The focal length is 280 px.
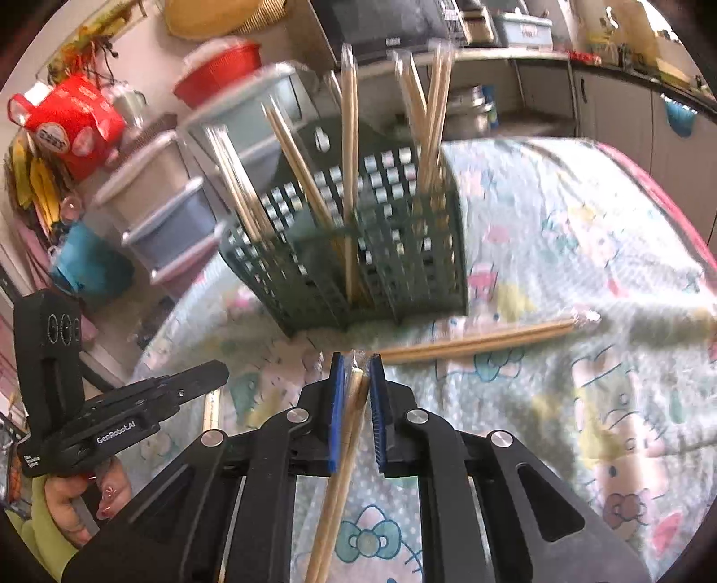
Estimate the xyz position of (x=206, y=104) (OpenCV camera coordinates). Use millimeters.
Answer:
(-373, -464, 486)

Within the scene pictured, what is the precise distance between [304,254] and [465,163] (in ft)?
1.171

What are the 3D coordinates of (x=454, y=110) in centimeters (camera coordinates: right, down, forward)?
(30.7, -57.7, 69.9)

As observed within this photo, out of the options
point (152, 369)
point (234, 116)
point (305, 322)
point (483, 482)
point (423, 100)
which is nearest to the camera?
point (483, 482)

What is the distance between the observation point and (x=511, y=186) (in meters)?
0.313

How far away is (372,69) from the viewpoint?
1.774 feet

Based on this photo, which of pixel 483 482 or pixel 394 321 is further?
pixel 394 321

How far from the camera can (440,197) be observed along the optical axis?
148 millimetres

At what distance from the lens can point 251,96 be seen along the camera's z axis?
0.516 m

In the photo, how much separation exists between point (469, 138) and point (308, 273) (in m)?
0.861

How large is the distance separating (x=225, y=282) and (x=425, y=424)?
387 mm

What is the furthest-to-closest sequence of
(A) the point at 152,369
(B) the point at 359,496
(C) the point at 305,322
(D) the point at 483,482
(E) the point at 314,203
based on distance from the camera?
(A) the point at 152,369 > (C) the point at 305,322 > (E) the point at 314,203 > (B) the point at 359,496 > (D) the point at 483,482

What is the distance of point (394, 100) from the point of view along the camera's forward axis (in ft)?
3.047

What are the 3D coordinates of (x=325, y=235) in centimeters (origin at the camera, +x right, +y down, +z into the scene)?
(-2.1, -3.7, 17.7)

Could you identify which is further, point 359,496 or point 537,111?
point 537,111

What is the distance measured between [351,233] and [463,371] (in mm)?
120

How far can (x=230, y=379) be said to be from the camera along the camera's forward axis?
0.800 feet

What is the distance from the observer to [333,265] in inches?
7.86

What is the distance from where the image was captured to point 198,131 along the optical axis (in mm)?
533

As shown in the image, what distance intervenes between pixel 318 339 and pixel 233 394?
10.1 centimetres

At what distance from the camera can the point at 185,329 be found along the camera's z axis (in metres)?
0.338

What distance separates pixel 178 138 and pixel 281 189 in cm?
58.4

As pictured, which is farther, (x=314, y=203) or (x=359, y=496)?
(x=314, y=203)
